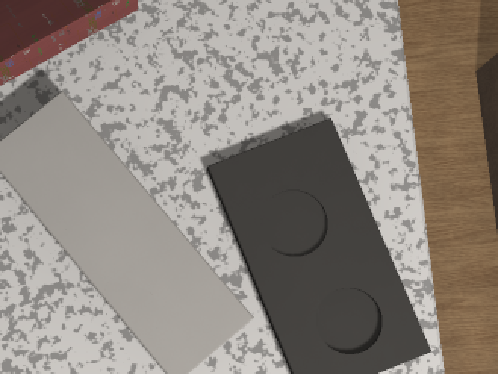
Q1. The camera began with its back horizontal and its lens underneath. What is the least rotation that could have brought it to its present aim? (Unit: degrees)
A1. 10°

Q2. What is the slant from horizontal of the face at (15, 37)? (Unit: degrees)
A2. 43°

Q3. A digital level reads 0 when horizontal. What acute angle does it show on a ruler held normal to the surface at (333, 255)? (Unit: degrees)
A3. 90°

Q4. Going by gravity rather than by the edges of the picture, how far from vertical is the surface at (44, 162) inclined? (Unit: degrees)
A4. 90°

